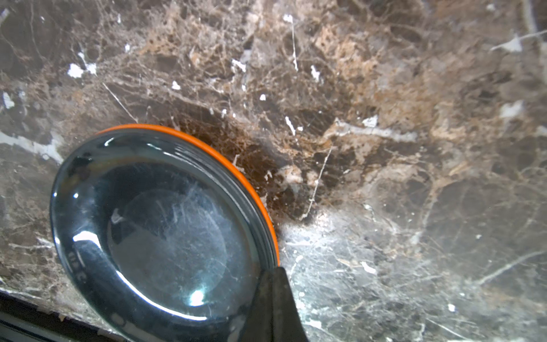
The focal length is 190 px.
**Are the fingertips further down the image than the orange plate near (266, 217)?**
Yes.

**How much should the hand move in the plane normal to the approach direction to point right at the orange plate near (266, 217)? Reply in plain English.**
Aligning the claw with the orange plate near (266, 217) in the tool frame takes 0.2 cm to the left and 2.0 cm up.

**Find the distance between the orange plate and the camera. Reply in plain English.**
Maybe 10.2 cm.

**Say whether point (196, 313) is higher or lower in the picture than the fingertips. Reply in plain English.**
In the picture, point (196, 313) appears lower than the fingertips.

